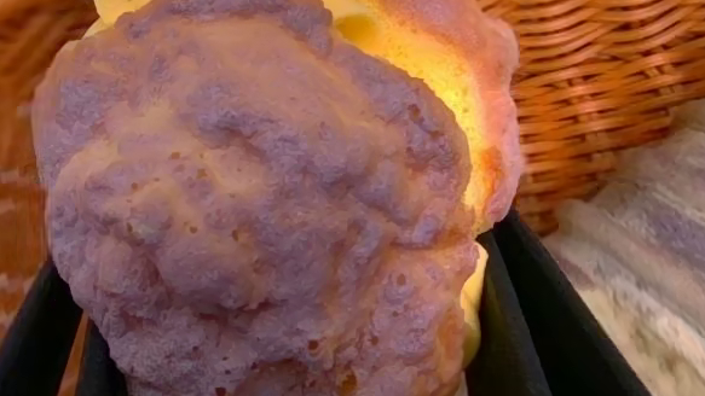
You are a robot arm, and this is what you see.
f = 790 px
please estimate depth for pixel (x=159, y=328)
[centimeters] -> 9.2 cm
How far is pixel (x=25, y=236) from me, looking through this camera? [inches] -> 7.3 in
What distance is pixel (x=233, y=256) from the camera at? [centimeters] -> 8.6 cm
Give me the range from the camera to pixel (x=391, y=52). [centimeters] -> 10.9 cm
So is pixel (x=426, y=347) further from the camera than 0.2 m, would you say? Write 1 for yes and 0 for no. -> 0
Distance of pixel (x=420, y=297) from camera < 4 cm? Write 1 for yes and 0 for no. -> 0
